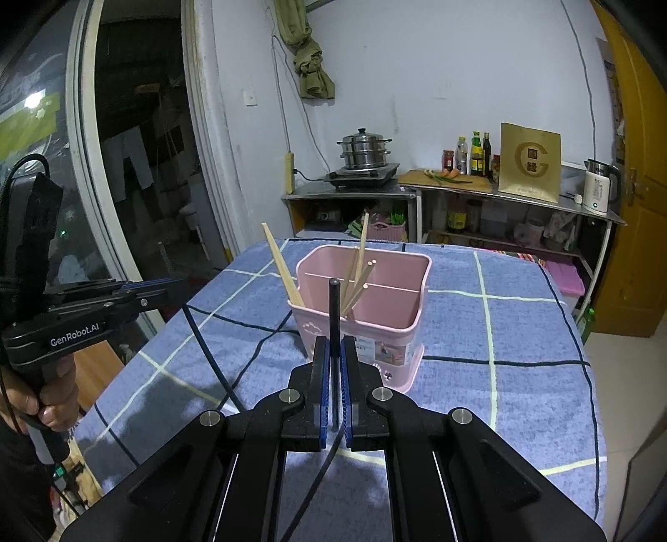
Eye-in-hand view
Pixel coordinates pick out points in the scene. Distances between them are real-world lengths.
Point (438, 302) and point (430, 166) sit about 128.0 centimetres from each other.
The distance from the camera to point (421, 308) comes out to 23.9 centimetres.
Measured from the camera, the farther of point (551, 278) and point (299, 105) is point (299, 105).
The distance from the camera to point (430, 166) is 137.8 centimetres.
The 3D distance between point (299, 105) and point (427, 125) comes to 79.7 centimetres.
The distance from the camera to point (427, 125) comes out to 124.7 centimetres.
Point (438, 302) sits 41.2 centimetres from the camera.
